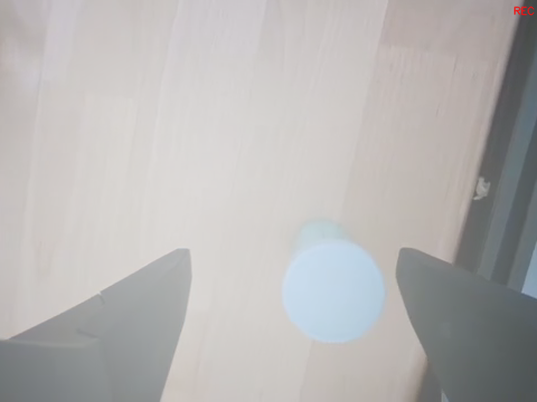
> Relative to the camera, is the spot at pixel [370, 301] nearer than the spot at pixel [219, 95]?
Yes.
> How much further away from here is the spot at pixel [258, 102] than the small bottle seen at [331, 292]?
60mm.
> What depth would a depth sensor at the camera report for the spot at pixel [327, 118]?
151mm.
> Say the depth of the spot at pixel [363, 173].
152mm.
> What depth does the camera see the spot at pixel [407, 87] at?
148mm.
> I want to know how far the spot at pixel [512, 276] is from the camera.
146mm.
